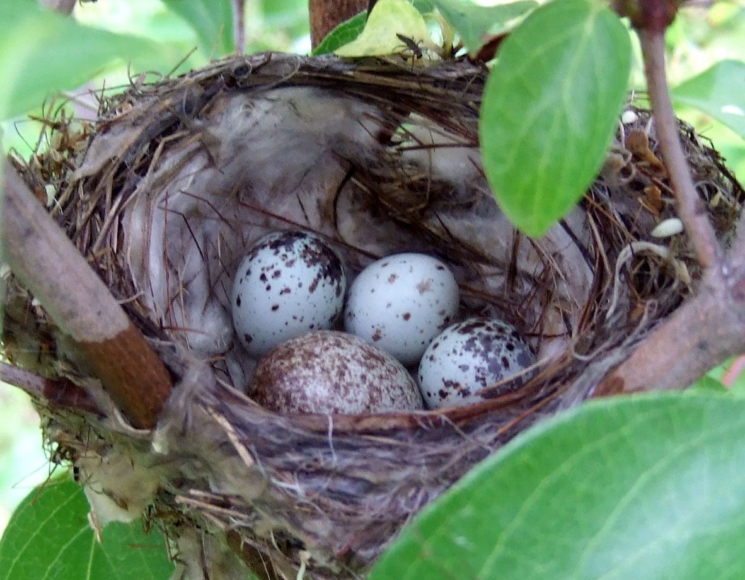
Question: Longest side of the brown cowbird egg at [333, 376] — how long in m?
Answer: 0.023

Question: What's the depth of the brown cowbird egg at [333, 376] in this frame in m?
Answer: 0.160

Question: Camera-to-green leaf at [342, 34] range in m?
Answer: 0.164

